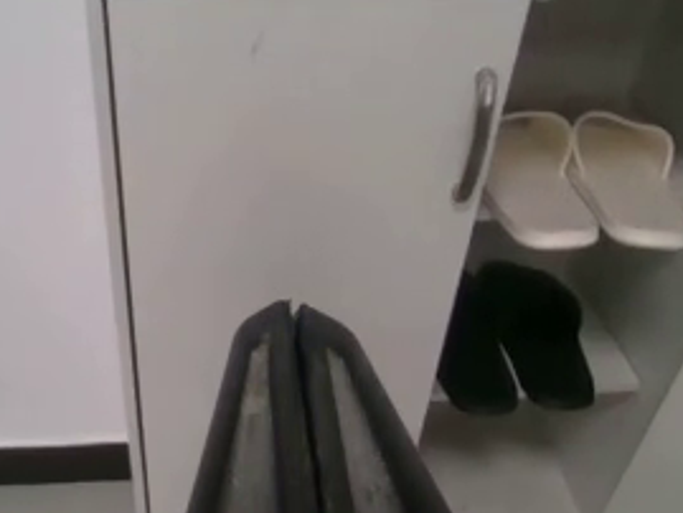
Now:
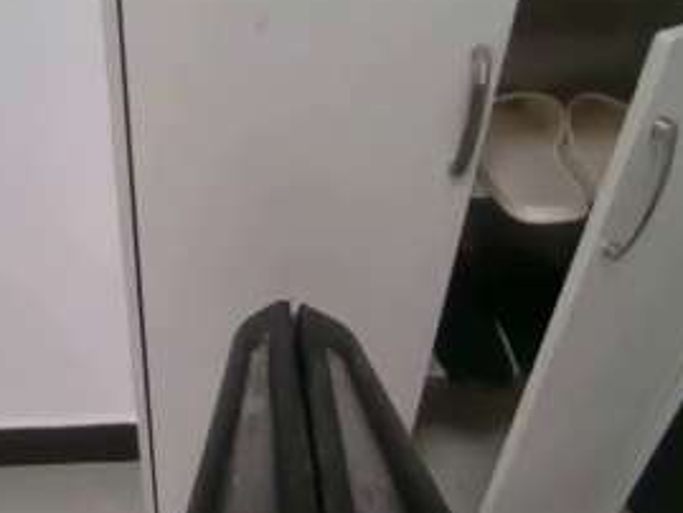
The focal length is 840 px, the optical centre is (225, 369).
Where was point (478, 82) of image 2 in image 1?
[483, 105]
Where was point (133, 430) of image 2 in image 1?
[125, 449]
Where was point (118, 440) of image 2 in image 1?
[112, 459]
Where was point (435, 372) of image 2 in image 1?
[438, 396]
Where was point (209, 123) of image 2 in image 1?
[202, 148]
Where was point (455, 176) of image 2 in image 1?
[459, 201]
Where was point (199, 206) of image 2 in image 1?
[192, 233]
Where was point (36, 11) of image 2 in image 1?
[27, 26]
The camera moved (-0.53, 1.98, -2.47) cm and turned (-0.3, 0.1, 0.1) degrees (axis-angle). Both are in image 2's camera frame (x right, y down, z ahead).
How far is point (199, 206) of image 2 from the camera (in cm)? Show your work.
In image 1: (192, 233)
Lens distortion: small
Corrected for the turn = (192, 233) rotated by (0.3, -0.1, -0.1) degrees = (190, 229)
Parallax in y = 229 - 206 = 23 px
Pixels from centre = 229 - 369 = -140 px
Depth = (focal length · move down - pixels from centre · move ahead) / parallax = (840 · 1.98 - (-140) · (-2.47)) / 23 = (1663.2 - 345.8) / 23 = 1317.4 / 23 = 57.3 cm
